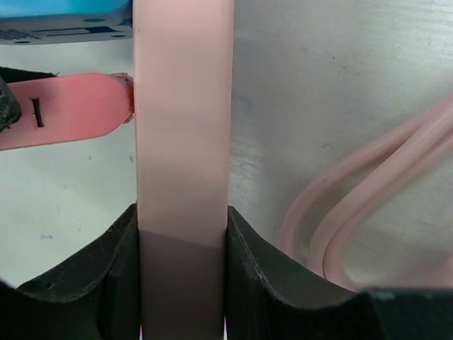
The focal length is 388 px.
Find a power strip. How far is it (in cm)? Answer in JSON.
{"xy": [184, 75], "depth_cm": 10.4}
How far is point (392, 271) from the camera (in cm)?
16.3
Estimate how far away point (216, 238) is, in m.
0.115
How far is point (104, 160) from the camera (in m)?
0.248
